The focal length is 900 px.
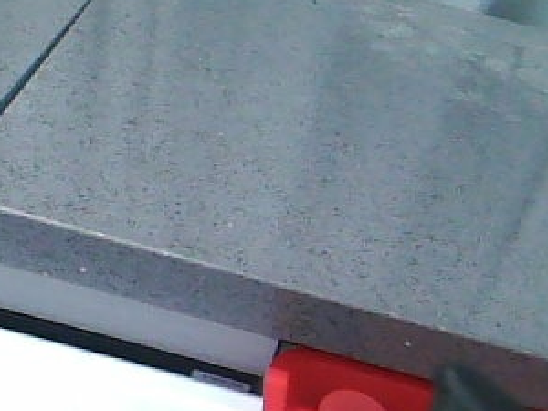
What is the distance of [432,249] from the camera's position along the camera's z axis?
2.002ft

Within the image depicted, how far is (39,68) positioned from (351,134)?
0.252 meters

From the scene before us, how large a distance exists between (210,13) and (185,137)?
266mm

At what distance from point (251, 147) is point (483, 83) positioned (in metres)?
0.337

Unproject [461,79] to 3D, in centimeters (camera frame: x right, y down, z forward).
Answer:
(18.1, -12.3, 89.6)

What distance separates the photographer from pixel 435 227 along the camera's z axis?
2.096 ft

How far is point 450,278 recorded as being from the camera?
1.921ft

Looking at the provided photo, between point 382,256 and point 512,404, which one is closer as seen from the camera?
point 512,404

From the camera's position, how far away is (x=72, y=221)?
0.520 m

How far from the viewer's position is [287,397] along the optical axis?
1.783 ft

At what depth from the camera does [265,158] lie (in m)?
0.657

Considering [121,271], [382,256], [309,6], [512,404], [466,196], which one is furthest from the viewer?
[309,6]

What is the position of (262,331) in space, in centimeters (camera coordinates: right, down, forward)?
(-0.7, 7.6, 54.4)

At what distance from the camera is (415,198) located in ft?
2.192

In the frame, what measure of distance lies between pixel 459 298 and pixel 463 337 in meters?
0.038

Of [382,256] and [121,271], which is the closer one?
[121,271]

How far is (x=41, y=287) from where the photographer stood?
55.5 cm

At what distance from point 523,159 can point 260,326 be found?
33.6 cm

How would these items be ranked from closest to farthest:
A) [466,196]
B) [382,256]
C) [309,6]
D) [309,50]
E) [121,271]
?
[121,271]
[382,256]
[466,196]
[309,50]
[309,6]

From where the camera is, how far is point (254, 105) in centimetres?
72.7

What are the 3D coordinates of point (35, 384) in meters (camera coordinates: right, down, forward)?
(-0.144, 0.108, 0.536)

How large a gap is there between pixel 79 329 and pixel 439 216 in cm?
26.5
